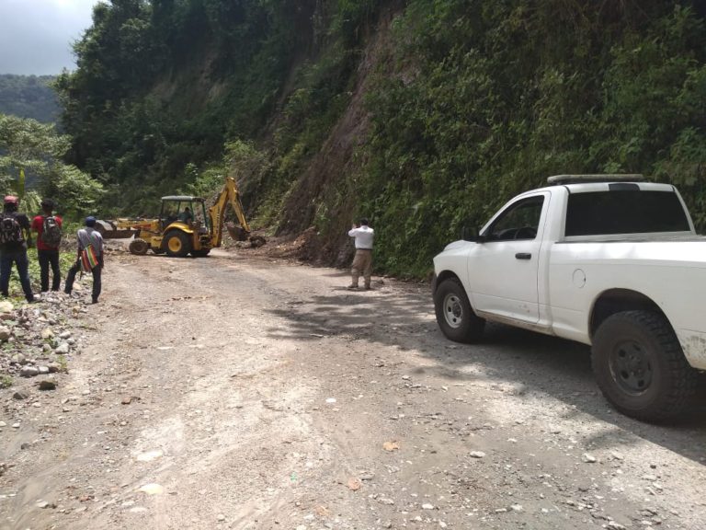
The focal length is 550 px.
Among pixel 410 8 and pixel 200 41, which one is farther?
pixel 200 41

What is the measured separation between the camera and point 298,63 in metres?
35.8

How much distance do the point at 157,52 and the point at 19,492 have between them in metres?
54.7

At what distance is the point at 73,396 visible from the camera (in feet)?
18.1

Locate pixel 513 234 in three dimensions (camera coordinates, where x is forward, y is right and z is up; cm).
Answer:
(629, 184, 35)

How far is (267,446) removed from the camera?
13.8ft

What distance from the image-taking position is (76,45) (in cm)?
5544

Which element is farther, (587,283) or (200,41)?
(200,41)

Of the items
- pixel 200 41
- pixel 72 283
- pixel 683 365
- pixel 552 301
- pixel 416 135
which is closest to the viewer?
pixel 683 365

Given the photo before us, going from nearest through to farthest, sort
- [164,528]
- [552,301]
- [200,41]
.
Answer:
[164,528]
[552,301]
[200,41]

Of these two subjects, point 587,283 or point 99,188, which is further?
point 99,188

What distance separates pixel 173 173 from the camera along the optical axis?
42344 millimetres

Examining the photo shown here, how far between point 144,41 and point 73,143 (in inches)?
458

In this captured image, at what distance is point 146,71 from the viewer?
52719 millimetres

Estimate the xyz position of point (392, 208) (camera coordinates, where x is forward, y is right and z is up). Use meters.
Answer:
(15.67, 1.12, 1.61)

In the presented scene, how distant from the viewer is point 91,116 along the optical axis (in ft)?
171

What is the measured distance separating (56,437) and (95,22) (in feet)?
201

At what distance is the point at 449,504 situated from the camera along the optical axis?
132 inches

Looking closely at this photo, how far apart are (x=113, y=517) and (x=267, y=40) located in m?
40.7

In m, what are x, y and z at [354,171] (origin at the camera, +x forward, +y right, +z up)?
(18.97, 0.05, 3.23)

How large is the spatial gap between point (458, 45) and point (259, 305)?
962cm

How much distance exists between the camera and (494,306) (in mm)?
6230

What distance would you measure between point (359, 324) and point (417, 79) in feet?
34.1
